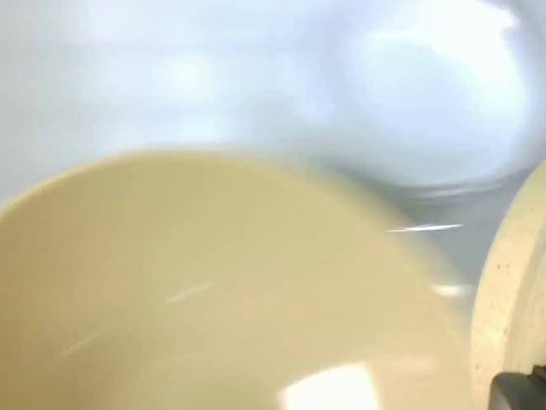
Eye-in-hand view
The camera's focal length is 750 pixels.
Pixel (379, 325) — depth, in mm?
Estimated at 314 millimeters.
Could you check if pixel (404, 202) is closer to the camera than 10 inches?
no
